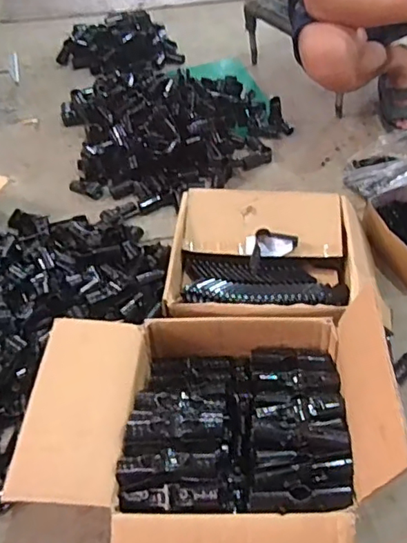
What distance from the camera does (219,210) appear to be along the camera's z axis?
3.535ft

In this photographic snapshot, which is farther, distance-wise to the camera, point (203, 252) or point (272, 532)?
point (203, 252)

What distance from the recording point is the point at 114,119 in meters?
1.349

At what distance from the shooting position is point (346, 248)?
1.032m

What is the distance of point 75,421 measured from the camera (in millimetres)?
790

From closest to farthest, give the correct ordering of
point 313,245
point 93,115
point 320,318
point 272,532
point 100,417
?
point 272,532, point 100,417, point 320,318, point 313,245, point 93,115

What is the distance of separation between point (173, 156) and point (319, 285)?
486 millimetres

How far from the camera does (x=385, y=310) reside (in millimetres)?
1020

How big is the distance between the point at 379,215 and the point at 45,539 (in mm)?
788

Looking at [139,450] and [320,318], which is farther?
[320,318]

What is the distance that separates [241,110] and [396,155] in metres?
0.417

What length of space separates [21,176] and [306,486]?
97.4cm

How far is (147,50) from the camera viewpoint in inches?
62.46

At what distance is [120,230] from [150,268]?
0.102 meters

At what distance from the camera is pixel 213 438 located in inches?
30.60

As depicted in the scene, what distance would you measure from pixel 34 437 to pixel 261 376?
34.9 centimetres

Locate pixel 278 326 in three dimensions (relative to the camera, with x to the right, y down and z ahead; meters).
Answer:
(0.127, 0.087, 0.920)

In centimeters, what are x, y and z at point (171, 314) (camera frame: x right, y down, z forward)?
(-4.9, 6.8, 94.9)

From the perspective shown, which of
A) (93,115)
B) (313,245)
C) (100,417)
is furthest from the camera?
(93,115)

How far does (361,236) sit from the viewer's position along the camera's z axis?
1.074 meters

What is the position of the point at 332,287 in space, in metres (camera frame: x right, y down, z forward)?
(0.246, 0.027, 1.033)

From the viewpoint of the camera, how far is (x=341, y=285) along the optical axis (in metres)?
1.025

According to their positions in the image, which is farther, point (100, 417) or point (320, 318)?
point (320, 318)
